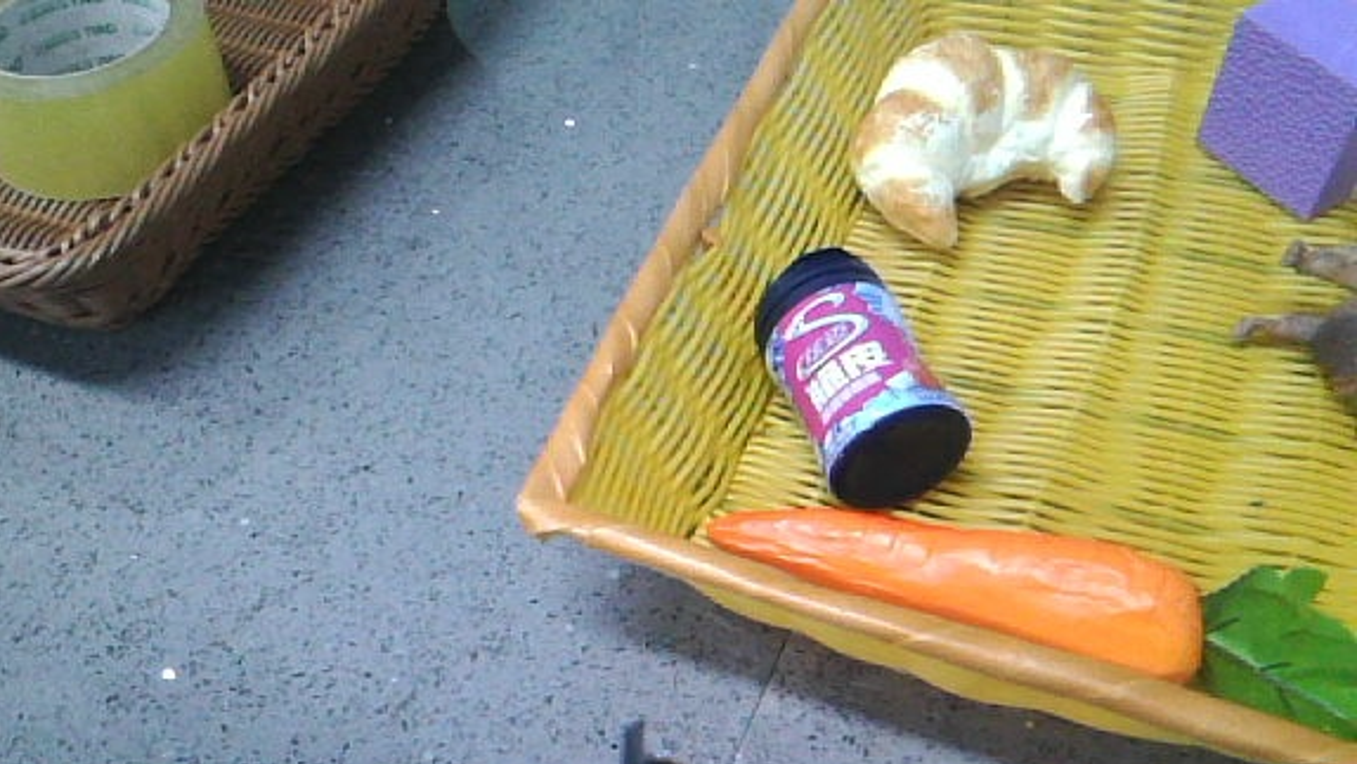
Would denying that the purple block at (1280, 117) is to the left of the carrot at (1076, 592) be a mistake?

No

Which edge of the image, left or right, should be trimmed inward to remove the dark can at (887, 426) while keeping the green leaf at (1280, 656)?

Left

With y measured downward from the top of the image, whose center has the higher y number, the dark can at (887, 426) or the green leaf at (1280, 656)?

The green leaf

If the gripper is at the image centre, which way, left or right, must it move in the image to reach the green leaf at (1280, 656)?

Right

